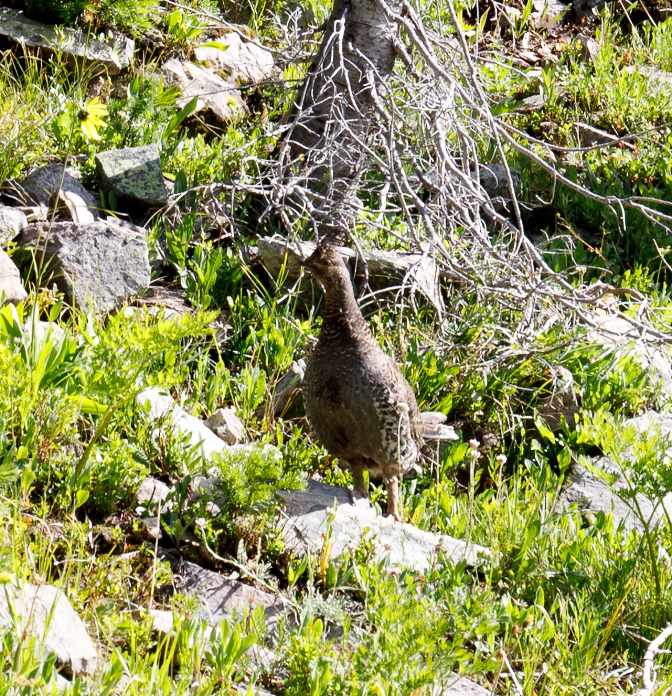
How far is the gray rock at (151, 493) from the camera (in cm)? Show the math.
Endpoints: (136, 490), (170, 490)
Actual size ≈ 16.3 cm
Size in the image = 170 - 136 = 34 px
Focal length ≈ 1840 px
Depth = focal length * actual size / size in the image = 1840 * 16.3 / 34 = 882.1 cm
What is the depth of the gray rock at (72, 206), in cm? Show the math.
Endpoints: (49, 205), (94, 215)
Actual size ≈ 31.1 cm
Size in the image = sqrt((94 - 49)^2 + (215 - 205)^2) = 46 px
Depth = focal length * actual size / size in the image = 1840 * 31.1 / 46 = 1244.0 cm
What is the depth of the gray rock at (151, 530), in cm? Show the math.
Endpoints: (146, 517), (156, 541)
Actual size ≈ 11.9 cm
Size in the image = sqrt((156 - 146)^2 + (541 - 517)^2) = 26 px
Depth = focal length * actual size / size in the image = 1840 * 11.9 / 26 = 842.2 cm
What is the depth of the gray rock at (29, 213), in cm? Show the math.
Endpoints: (17, 208), (47, 207)
Actual size ≈ 20.2 cm
Size in the image = sqrt((47 - 17)^2 + (208 - 207)^2) = 30 px
Depth = focal length * actual size / size in the image = 1840 * 20.2 / 30 = 1238.9 cm
